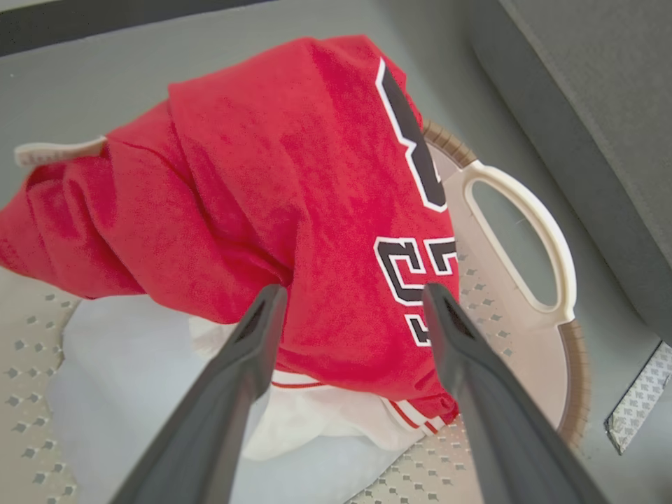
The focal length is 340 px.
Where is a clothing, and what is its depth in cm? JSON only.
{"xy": [263, 184], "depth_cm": 14.7}
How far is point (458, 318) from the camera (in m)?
0.089
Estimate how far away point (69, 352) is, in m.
0.194
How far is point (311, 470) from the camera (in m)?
0.225
